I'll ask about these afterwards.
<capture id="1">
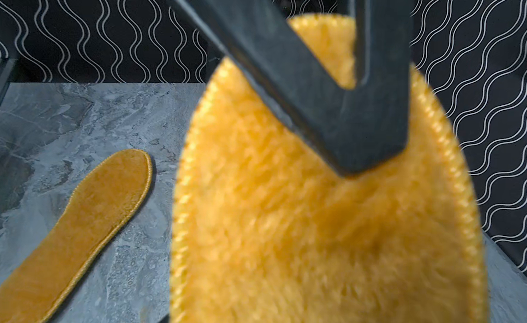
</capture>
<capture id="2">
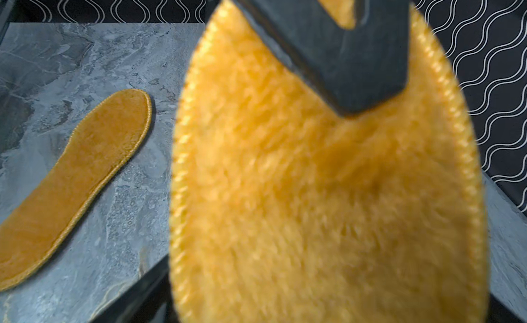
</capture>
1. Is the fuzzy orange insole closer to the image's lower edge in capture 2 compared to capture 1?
no
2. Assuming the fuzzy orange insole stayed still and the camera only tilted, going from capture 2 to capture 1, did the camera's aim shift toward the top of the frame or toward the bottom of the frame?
toward the top of the frame
